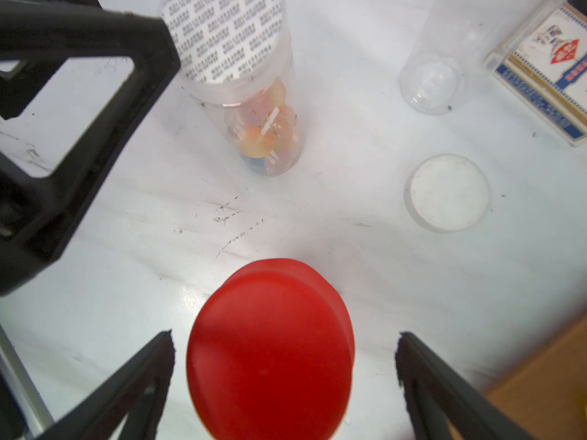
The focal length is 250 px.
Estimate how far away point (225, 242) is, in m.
0.21
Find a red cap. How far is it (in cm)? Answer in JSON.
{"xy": [270, 358], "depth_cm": 9.0}
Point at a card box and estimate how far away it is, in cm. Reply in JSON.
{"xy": [565, 65], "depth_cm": 17.9}
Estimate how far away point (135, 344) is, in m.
0.20
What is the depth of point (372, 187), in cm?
20.0
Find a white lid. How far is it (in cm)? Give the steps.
Position in the image: (448, 192)
Edge pixels: (438, 154), (455, 231)
Apparent size = √((455 − 438)² + (231 − 154)²) = 79 px
Real size ≈ 5.5 cm
Distance from the camera = focal length × real size / apparent size = 250 × 5.5 / 79 = 17.4 cm
